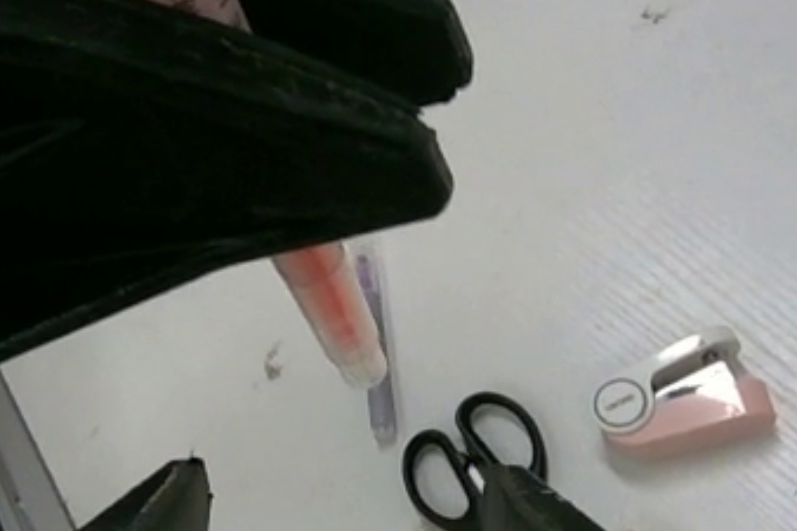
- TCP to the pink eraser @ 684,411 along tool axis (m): 0.14
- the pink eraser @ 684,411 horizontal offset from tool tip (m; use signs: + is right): 0.13
